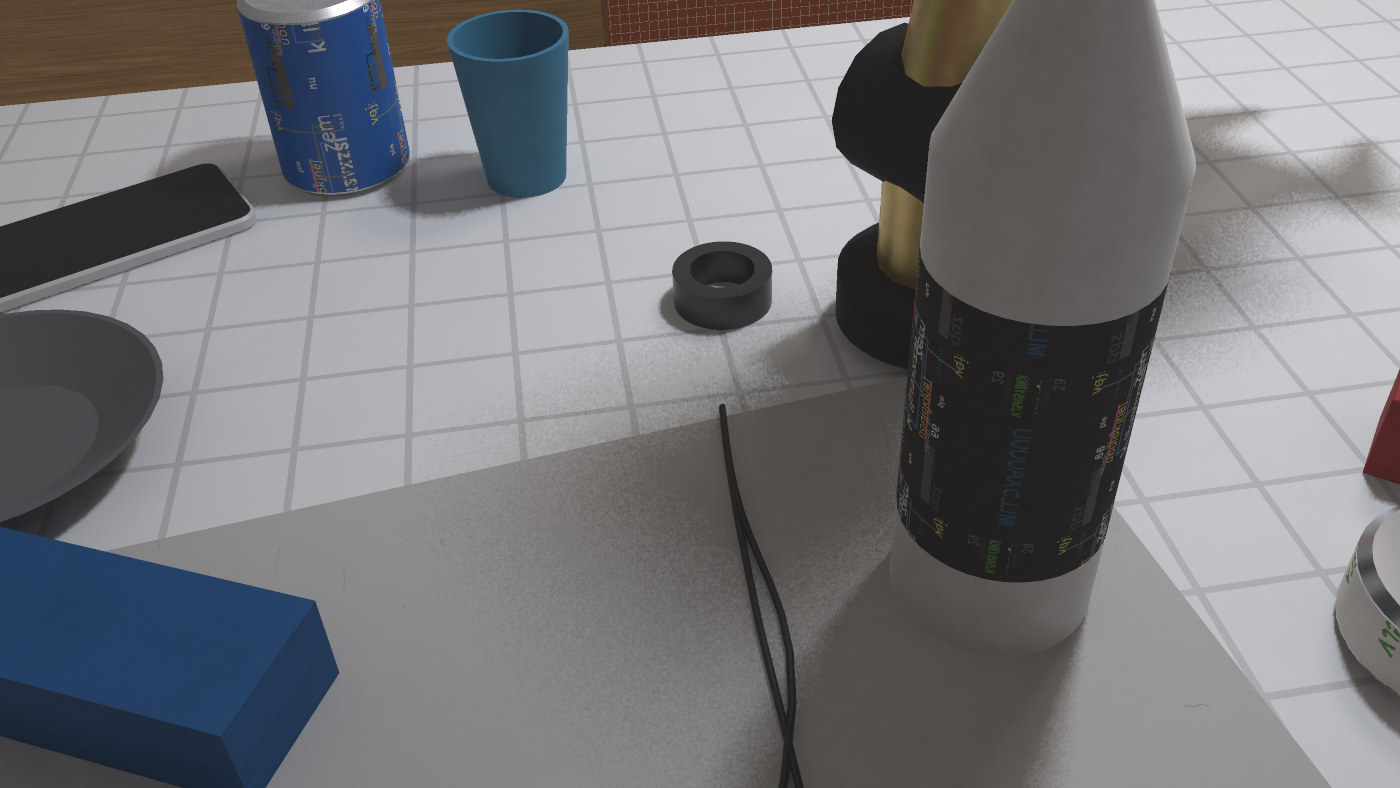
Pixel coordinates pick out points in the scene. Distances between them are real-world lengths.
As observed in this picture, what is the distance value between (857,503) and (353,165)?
0.366 metres

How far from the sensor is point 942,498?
433 millimetres

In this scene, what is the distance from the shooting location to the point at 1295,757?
0.432 metres

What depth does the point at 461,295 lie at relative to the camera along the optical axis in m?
0.656

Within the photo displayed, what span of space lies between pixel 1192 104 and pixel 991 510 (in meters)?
0.472

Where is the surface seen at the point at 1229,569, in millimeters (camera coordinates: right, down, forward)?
(205, 68, 499)

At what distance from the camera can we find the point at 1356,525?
1.689 ft

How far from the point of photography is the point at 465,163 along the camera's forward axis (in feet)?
2.494

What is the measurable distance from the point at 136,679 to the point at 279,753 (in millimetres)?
54

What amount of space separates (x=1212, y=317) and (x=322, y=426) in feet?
1.391

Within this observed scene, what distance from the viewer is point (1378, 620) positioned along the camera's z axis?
0.444 m

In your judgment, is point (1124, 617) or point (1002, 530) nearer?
point (1002, 530)

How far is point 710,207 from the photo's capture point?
0.714m

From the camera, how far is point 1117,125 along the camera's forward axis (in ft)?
1.121

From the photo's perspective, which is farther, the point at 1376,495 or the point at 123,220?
the point at 123,220

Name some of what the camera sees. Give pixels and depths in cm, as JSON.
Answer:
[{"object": "cup", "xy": [515, 97], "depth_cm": 68.1}]

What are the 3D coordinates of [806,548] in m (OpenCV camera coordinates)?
(0.042, 0.061, 0.512)

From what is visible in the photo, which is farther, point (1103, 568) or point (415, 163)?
point (415, 163)
